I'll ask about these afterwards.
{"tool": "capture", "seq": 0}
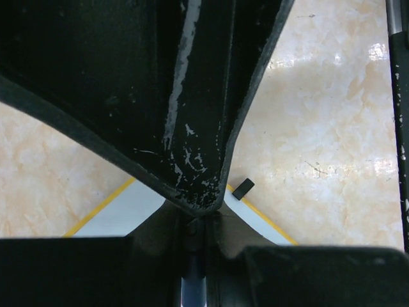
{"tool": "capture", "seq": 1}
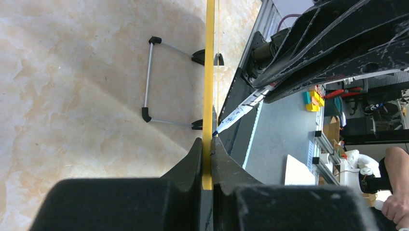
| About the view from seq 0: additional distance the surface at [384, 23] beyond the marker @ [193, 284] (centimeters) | 23.5 |
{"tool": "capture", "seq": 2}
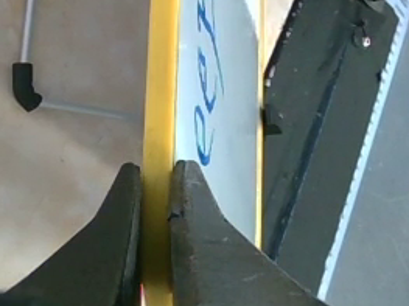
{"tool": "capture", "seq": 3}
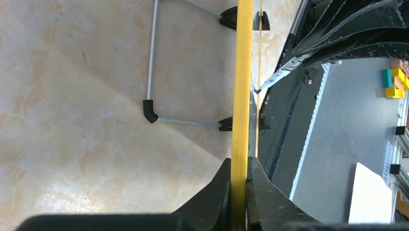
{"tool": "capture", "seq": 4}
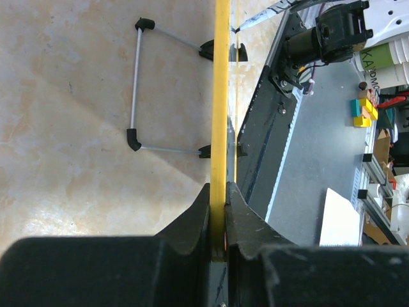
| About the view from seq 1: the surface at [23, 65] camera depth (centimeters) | 24.4 |
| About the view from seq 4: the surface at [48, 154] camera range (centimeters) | 25.8 |
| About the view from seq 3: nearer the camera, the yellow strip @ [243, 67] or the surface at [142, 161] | yellow strip @ [243, 67] |
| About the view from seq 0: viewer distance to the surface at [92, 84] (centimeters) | 5.8 |
